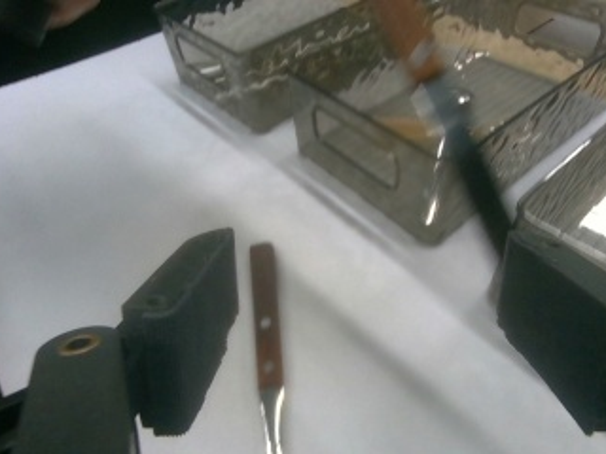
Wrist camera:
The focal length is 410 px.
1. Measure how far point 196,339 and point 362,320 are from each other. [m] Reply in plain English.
They're about 0.180 m apart.
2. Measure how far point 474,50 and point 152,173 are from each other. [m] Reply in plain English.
They're about 0.356 m apart.
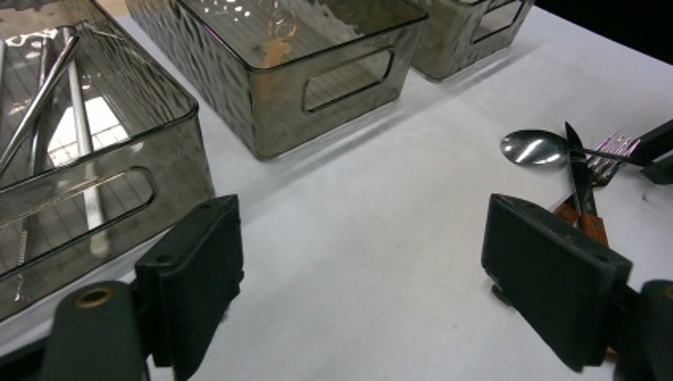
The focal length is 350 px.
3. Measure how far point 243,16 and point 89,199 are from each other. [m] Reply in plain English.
They're about 0.258 m apart.
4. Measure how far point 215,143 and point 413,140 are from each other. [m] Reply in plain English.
They're about 0.156 m apart.
